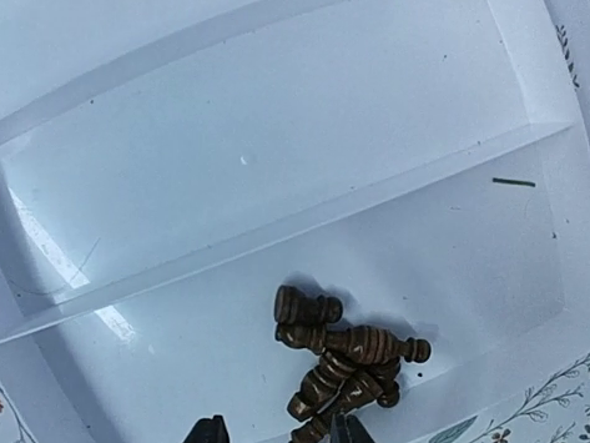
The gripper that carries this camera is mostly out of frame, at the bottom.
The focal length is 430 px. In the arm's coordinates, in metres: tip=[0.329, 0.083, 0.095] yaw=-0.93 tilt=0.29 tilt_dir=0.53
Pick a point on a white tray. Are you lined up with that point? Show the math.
White tray: pixel (164, 120)
Where the gripper would land: (267, 309)
Offset right in the picture ≈ -0.040 m
Offset up in the picture ≈ 0.081 m
Picture right, in the arm's axes = (cos(yaw), sin(yaw)) = (cos(-0.93), sin(-0.93)) = (0.598, -0.802)
Picture up, in the arm's axes = (-sin(yaw), cos(yaw)) = (0.802, 0.598)
Move = offset right × picture right + offset up × picture up = -0.040 × (0.598, -0.802) + 0.081 × (0.802, 0.598) = (0.041, 0.081) m
Target = tip + move = (0.329, 0.083) + (0.041, 0.081) = (0.370, 0.164) m
Distance to move = √(0.041² + 0.081²) = 0.091 m
Lined up (within 0.02 m)? 0.091 ≥ 0.02, so no
